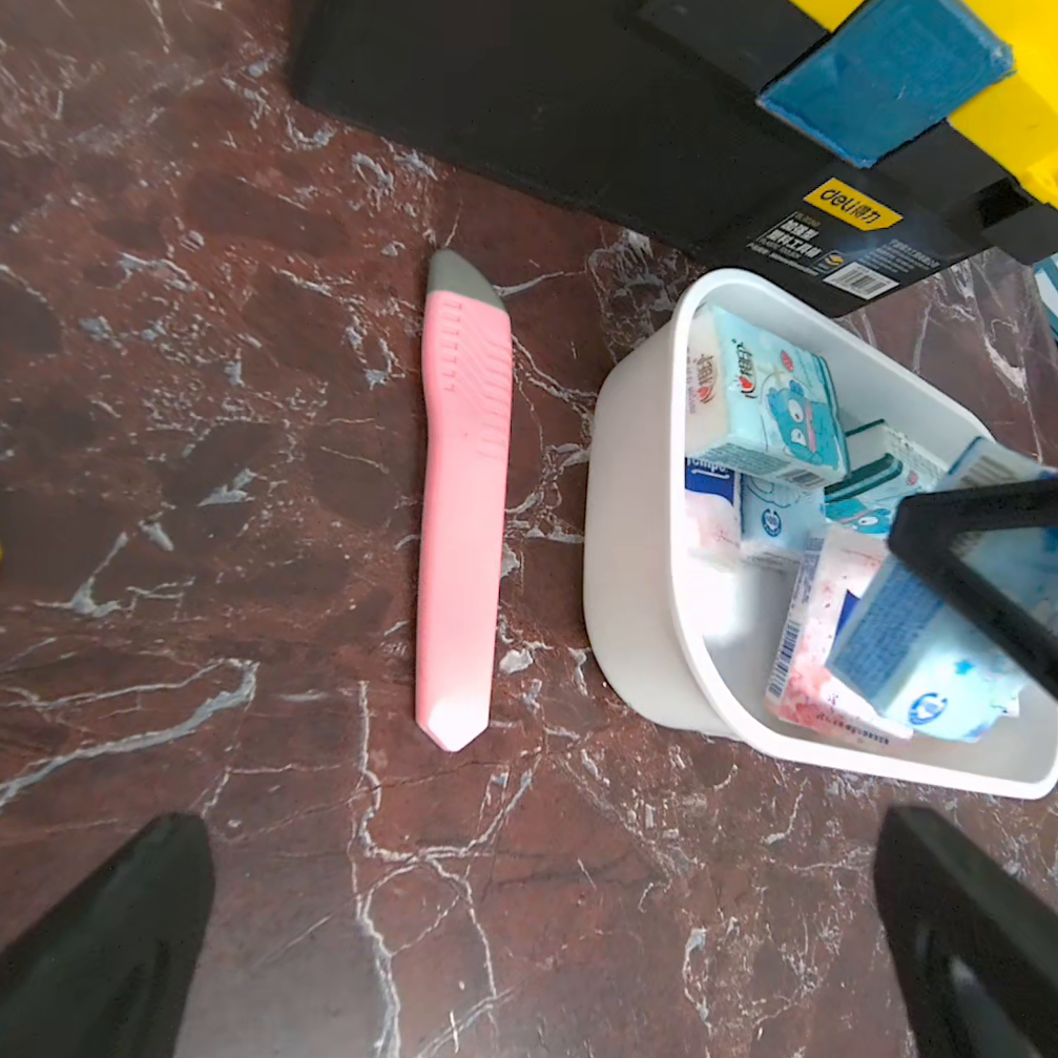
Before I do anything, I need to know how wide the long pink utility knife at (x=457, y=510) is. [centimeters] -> 2.8 cm
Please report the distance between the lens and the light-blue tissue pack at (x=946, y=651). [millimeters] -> 213 mm
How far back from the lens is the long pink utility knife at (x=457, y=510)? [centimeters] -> 23.3 cm
